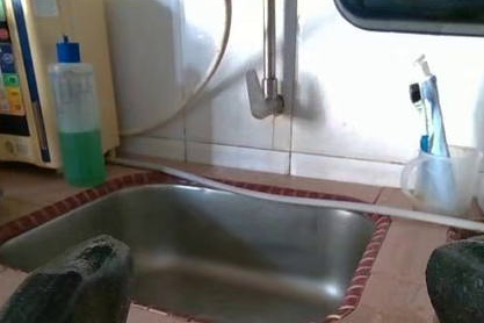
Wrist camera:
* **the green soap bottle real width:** 2.1 in.
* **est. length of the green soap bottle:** 8.1 in.
